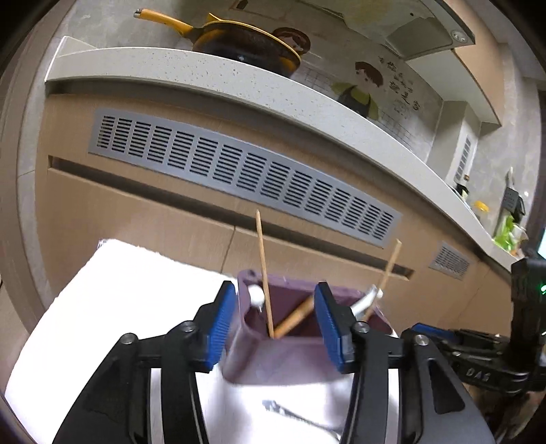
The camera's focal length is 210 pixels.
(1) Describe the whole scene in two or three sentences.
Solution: A black two-fingered gripper with blue parts reaches toward a purple container holding several utensils on a white surface. Behind it is a wood-toned kitchen unit with long metal vent grilles and a pale countertop. A pan with a yellow handle sits on the countertop at the upper left, under a range hood.
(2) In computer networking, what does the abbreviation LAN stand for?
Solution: Local area network
(3) Which lies at a shorter distance from the camera: the kitchen counter near (204,73) or the purple utensil holder near (290,355)?
Solution: The purple utensil holder.
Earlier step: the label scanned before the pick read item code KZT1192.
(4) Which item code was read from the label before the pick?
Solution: KZT1192
(5) What is the direct line distance between the point near (129,307) and the purple utensil holder near (290,355)?
Solution: 20.7 cm.
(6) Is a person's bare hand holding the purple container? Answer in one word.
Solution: No
